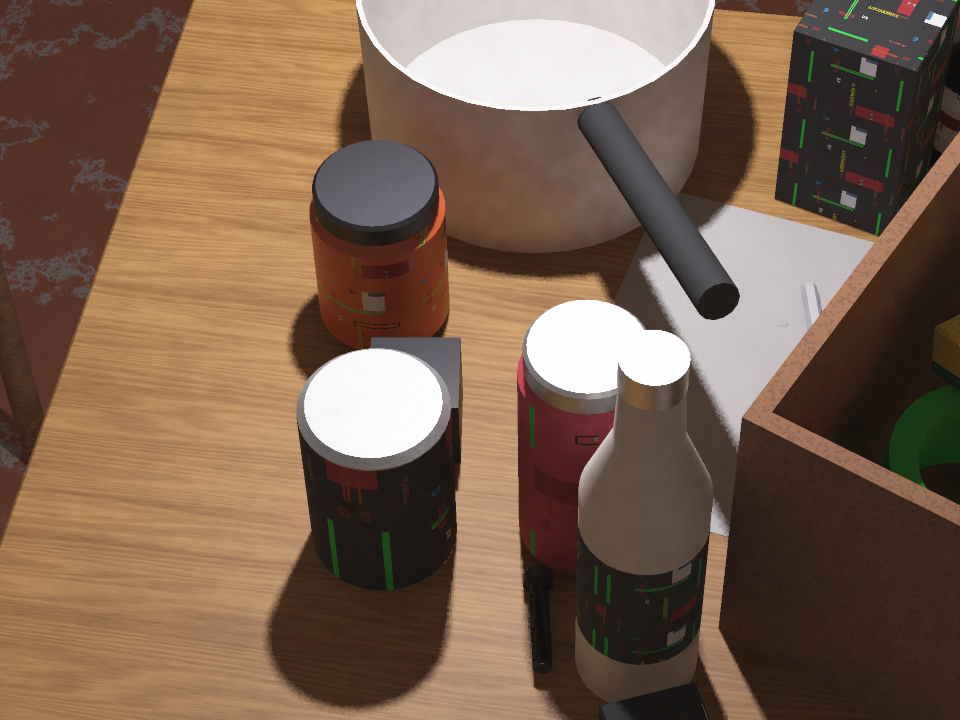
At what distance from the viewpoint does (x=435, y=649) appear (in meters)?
1.133

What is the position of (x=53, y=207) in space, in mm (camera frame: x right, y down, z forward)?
(-454, -162, 2440)

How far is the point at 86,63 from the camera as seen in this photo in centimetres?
258.0

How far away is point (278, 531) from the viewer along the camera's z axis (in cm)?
118.0

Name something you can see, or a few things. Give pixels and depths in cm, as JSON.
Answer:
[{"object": "bolt", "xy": [539, 616], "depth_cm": 113.0}, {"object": "box", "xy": [863, 106], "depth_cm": 123.5}]

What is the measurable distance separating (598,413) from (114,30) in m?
1.678

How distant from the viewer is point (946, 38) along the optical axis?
4.064 ft

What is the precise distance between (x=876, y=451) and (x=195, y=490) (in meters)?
0.357

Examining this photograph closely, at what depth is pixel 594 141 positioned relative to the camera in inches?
47.13

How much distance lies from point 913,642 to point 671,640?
0.364 ft

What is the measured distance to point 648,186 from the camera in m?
1.151

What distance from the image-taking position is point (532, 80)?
138.2 centimetres

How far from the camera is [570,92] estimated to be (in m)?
1.375

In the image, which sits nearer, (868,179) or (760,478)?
(760,478)

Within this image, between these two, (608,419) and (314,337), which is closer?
(608,419)

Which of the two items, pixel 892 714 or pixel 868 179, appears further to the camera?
pixel 868 179

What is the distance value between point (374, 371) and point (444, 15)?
360mm

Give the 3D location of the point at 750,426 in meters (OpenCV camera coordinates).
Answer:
(0.119, 0.029, 1.007)
